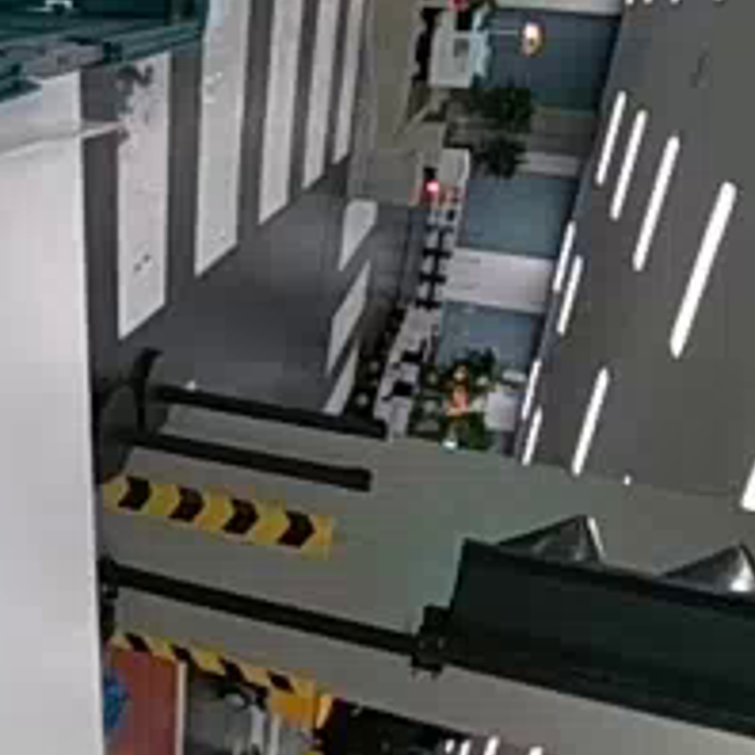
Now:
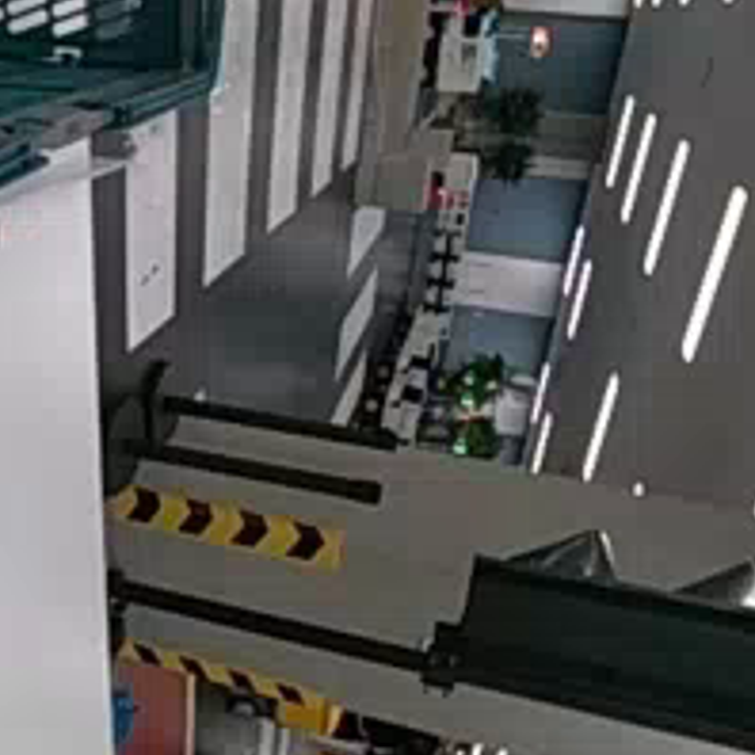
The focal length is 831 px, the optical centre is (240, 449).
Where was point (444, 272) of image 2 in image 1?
[435, 268]
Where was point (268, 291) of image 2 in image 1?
[260, 283]
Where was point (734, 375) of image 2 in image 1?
[720, 370]
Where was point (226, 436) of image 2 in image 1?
[218, 425]
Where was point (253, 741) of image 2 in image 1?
[243, 731]
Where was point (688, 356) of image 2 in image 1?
[676, 352]
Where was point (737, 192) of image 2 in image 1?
[726, 188]
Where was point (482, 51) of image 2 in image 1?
[474, 47]
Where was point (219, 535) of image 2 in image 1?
[210, 523]
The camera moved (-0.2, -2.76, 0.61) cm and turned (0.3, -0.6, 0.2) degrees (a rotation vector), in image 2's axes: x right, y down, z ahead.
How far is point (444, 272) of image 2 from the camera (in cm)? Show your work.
Match in image 1: (435, 268)
Lens distortion: small
Corrected for the turn = (435, 268) rotated by (-0.3, 0.6, -0.2) degrees = (443, 271)
Disparity in x = 443 - 444 = -1 px, too small to triangulate
Depth by eye ≈ 1465.4 cm
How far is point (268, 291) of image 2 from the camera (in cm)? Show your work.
Match in image 1: (260, 283)
Lens distortion: small
Corrected for the turn = (260, 283) rotated by (-0.3, 0.6, -0.2) degrees = (268, 287)
Disparity in y = 287 - 291 = -4 px, too small to triangulate
Depth by eye ≈ 442.1 cm
